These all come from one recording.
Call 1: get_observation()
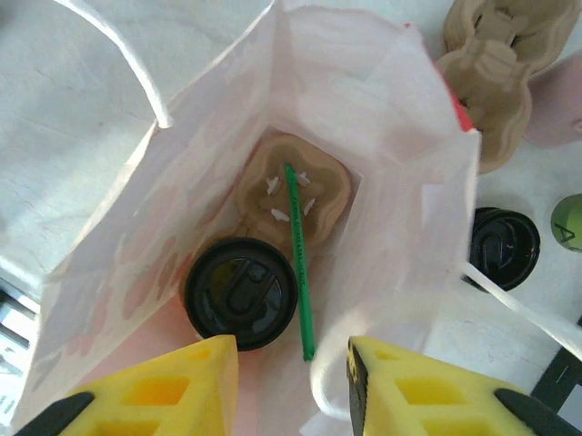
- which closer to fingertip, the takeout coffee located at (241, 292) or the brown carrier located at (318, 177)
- The takeout coffee
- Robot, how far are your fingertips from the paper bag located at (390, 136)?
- Approximately 0.176 m
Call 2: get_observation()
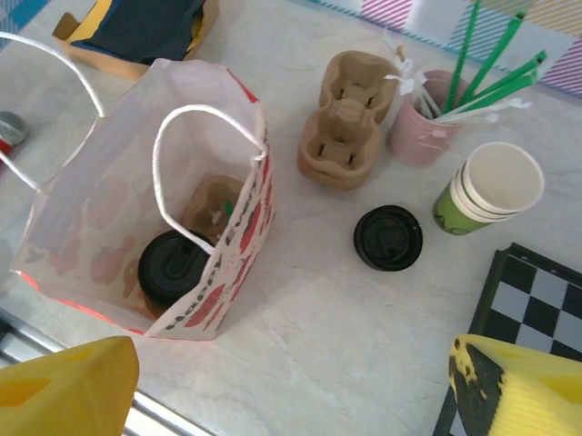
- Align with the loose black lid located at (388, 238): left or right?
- Right
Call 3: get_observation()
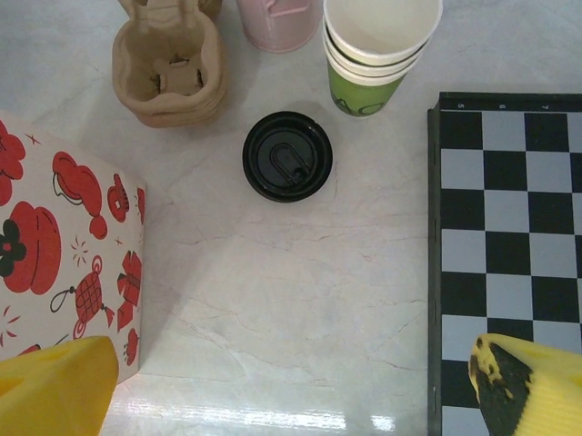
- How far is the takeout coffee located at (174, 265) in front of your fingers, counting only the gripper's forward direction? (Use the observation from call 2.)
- Approximately 0.251 m
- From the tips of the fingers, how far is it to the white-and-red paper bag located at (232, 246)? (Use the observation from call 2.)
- Approximately 0.203 m
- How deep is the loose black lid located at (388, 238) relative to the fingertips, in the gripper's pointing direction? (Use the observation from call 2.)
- Approximately 0.370 m
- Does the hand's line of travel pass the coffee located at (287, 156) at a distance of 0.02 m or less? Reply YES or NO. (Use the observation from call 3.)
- NO
